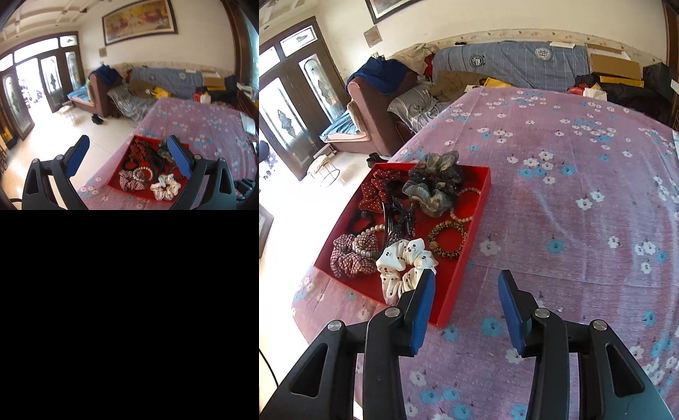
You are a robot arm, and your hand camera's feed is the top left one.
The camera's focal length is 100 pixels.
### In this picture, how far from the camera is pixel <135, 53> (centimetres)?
About 203.9 cm.

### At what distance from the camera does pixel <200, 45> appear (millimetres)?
About 1186 mm.

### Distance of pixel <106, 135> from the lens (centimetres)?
About 157.4 cm.

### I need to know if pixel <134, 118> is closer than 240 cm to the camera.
Yes.

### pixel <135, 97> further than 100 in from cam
No.

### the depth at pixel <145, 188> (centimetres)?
About 22.6 cm.

